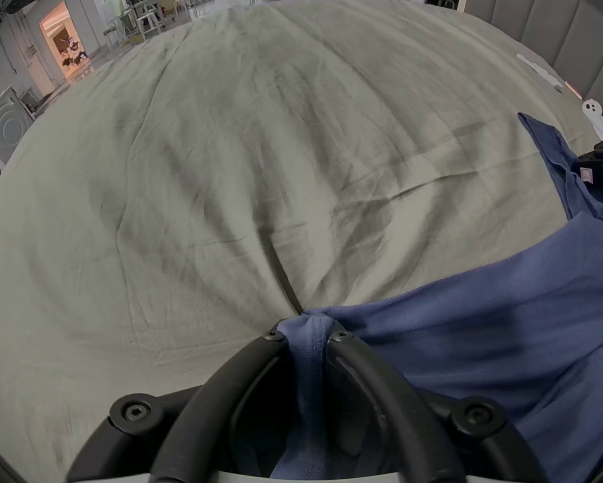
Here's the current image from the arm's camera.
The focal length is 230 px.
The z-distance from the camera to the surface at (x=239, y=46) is 0.217 metres.
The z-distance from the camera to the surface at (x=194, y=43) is 0.256 metres.
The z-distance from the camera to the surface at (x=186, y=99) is 0.167 metres.
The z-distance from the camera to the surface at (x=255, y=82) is 0.167 metres.
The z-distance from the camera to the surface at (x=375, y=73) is 0.168 metres.
